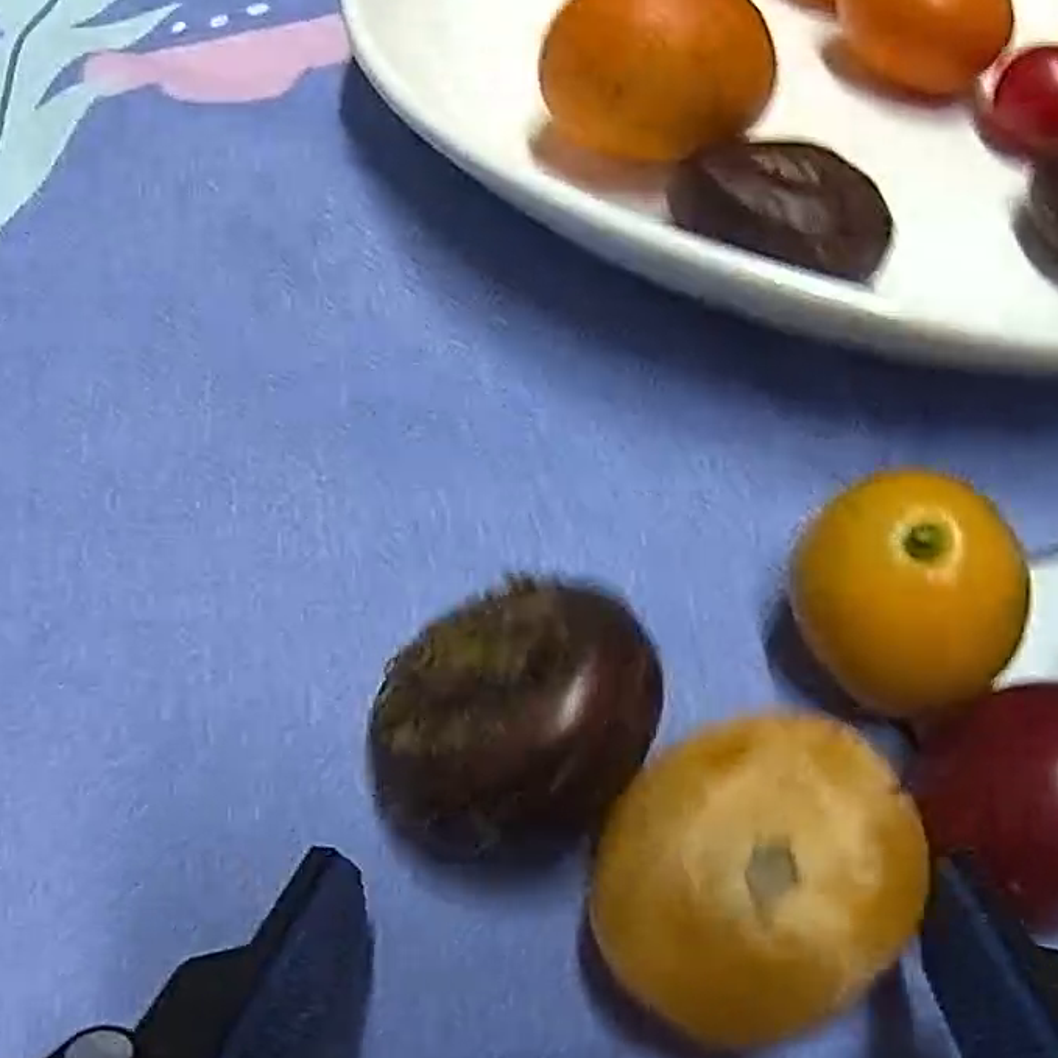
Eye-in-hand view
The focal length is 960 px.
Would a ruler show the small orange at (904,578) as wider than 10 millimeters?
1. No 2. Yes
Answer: 2
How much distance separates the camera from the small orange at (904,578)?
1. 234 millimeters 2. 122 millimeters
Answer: 2
